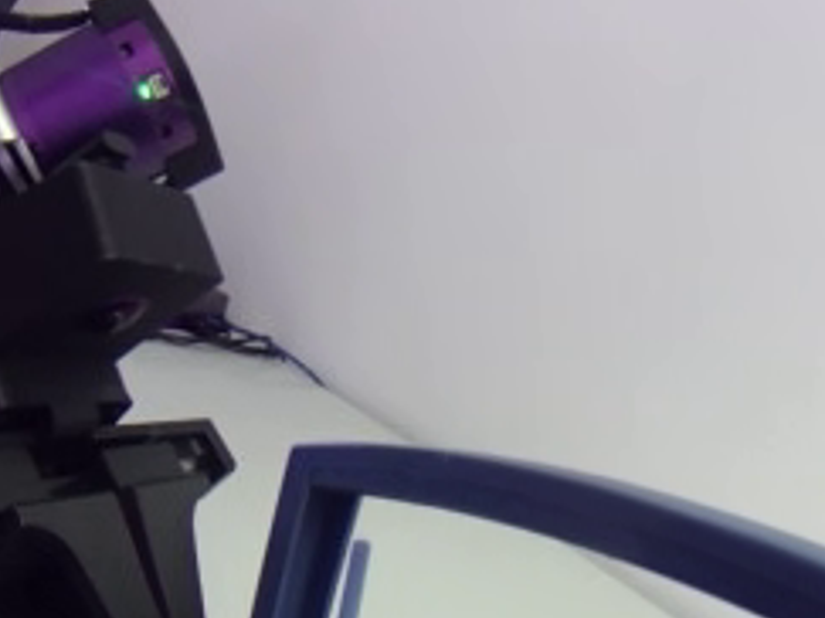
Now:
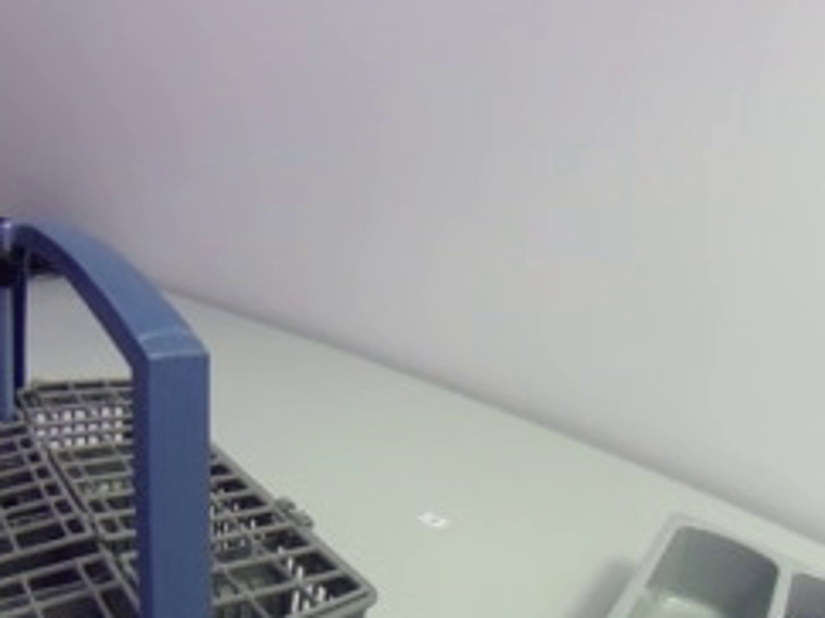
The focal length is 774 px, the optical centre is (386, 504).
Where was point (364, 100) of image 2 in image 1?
[649, 252]
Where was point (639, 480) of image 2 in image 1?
out of view
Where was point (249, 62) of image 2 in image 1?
[511, 167]
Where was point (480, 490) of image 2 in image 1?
out of view
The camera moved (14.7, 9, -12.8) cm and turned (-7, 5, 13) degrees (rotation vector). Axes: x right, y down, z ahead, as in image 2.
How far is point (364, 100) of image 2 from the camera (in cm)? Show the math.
Match in image 1: (649, 252)
Lens distortion: too large to triangulate
Depth by eye ≈ 78.6 cm
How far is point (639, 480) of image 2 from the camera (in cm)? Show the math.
Match in image 1: out of view, so can't triangulate
Depth by eye ≈ 69.1 cm
